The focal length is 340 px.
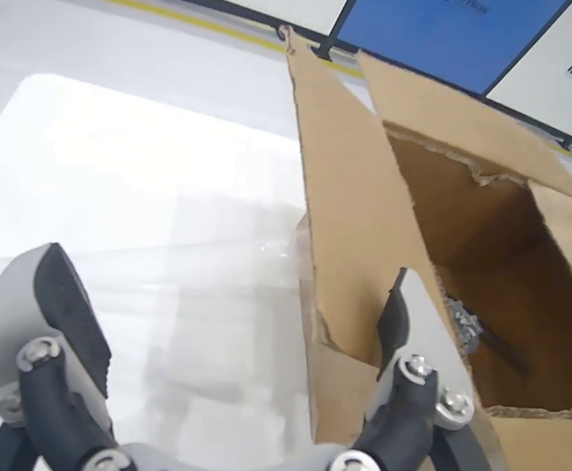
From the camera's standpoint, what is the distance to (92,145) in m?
0.358

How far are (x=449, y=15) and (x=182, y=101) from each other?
2.010m

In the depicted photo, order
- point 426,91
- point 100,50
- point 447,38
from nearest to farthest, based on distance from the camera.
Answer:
point 426,91
point 100,50
point 447,38

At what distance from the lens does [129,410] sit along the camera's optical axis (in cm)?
23.0

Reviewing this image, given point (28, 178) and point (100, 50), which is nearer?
point (28, 178)

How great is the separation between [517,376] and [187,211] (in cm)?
42.6

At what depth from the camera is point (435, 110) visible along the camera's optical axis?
14.43 inches

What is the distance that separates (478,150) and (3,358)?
1.304 feet

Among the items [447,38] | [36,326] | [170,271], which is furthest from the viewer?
[447,38]

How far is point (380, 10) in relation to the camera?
7.599 feet

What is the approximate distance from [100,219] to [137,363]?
0.486 feet

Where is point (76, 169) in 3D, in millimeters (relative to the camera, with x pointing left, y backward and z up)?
(223, -330, 73)

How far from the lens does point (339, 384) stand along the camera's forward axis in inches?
10.41

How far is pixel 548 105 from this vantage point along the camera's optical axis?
10.596 ft

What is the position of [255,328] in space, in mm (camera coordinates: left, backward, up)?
(29, -318, -89)

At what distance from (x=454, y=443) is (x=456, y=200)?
1.127ft

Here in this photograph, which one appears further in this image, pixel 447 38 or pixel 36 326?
pixel 447 38

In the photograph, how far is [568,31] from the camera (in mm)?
2675

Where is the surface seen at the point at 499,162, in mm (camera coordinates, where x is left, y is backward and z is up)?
(-207, -360, 71)

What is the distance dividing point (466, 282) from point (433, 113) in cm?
24.2

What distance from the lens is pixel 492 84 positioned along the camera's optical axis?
2969 mm

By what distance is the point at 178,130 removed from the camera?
434mm
